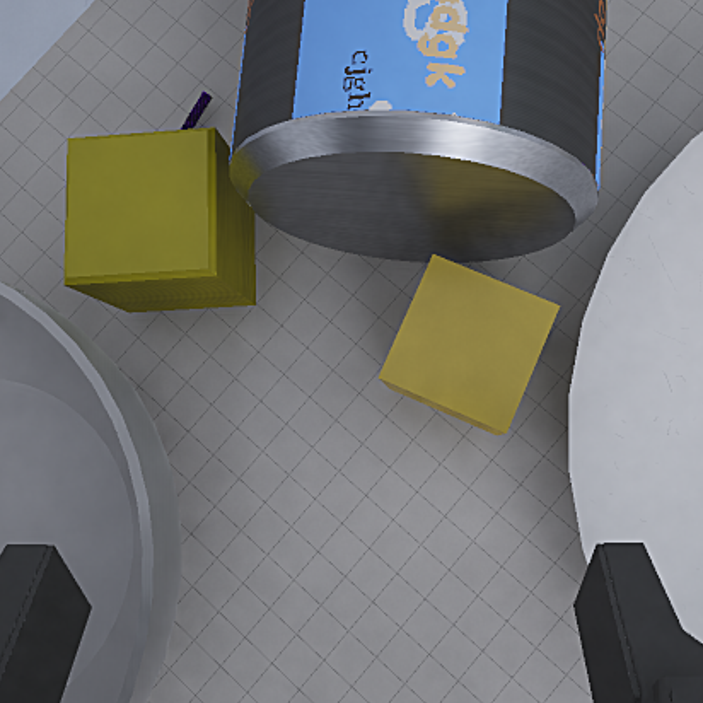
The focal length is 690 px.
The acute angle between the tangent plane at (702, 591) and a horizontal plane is 25°.
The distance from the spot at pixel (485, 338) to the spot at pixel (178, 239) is 6.9 centimeters.
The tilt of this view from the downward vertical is 11°.
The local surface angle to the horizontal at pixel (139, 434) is 88°.
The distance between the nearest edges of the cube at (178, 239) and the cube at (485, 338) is 4.0 centimeters.
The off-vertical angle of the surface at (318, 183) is 0°.
